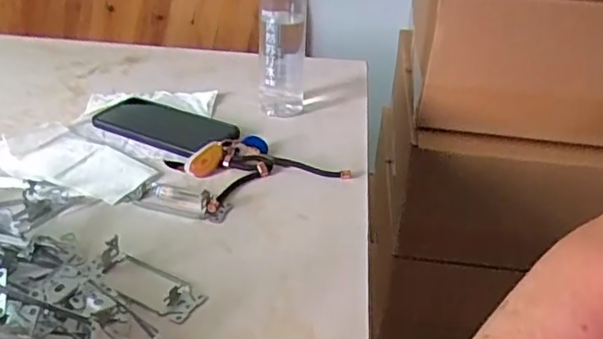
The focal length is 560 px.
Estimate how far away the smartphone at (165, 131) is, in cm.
65.9
